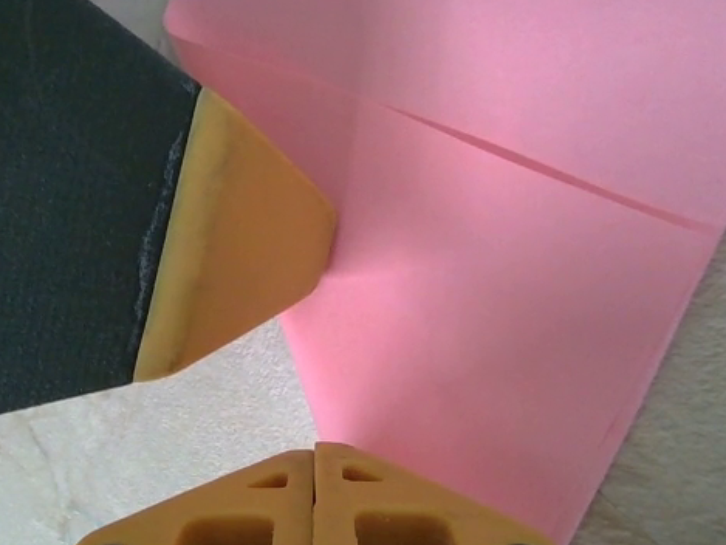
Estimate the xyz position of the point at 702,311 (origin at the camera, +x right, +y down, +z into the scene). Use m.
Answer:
(0.041, 0.005, 0.078)

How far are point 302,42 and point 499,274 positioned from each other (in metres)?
0.050

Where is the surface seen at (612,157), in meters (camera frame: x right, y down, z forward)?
(0.032, -0.015, 0.080)

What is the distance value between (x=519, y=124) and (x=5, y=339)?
69mm

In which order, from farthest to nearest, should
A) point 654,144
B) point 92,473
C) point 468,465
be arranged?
point 92,473 → point 468,465 → point 654,144

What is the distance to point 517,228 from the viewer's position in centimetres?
8.8

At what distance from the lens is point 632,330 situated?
82 mm

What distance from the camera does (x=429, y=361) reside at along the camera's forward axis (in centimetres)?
9.9

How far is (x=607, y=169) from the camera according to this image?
0.080 meters

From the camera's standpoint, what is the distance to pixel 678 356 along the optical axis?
8.0 cm

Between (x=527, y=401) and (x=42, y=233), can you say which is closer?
(x=42, y=233)

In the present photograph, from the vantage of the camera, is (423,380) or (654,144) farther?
(423,380)

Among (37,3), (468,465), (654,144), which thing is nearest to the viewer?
(37,3)

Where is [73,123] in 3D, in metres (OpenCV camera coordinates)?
(-0.030, -0.015, 0.060)

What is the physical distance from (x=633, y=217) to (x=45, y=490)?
17.3cm

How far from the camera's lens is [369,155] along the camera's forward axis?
0.098m

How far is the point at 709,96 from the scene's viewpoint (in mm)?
73

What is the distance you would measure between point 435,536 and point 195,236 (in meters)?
0.045

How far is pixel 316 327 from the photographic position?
110 millimetres

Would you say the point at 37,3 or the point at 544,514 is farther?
the point at 544,514

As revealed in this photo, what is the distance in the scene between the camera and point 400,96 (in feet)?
0.307

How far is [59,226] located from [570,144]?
6.4 cm
